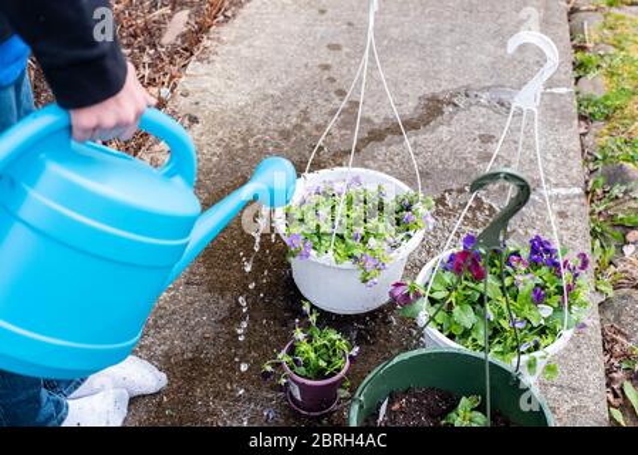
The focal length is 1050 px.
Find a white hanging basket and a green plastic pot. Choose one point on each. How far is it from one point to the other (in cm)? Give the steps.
White hanging basket: at (525, 360), depth ≈ 137.1 cm
Green plastic pot: at (453, 381), depth ≈ 135.3 cm
Gap in the image plane ≈ 9.8 cm
Depth gap = 137.1 − 135.3 = 1.8 cm
Total distance = √(gap in the image plane² + depth gap²) = √(9.8² + 1.8²) = 10.0 cm
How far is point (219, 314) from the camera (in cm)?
160.3
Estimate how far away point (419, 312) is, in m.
1.416
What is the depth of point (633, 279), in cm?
172.3
